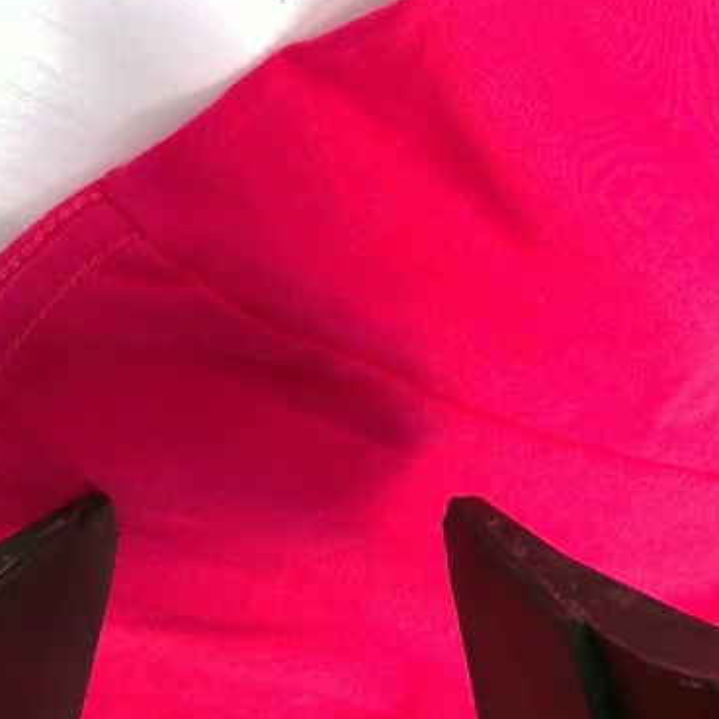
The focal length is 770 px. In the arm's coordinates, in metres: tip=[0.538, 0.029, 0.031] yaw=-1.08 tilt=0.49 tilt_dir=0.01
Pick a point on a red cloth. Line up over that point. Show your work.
Red cloth: pixel (557, 241)
Spot straight below the gripper: (271, 487)
Offset right in the picture ~ 0.056 m
Offset up in the picture ~ 0.047 m
Picture right, in the arm's axes = (cos(yaw), sin(yaw)) = (cos(-1.08), sin(-1.08)) = (0.471, -0.882)
Picture up, in the arm's axes = (-sin(yaw), cos(yaw)) = (0.882, 0.471)
Move = offset right * picture right + offset up * picture up = 0.056 * (0.471, -0.882) + 0.047 * (0.882, 0.471) = (0.068, -0.027) m
Goal = tip + move = (0.538, 0.029) + (0.068, -0.027) = (0.606, 0.002) m
Distance to move = sqrt(0.068**2 + (-0.027)**2) = 0.073 m
Already lined up (within 0.02 m)? 0.073 >= 0.02, so no
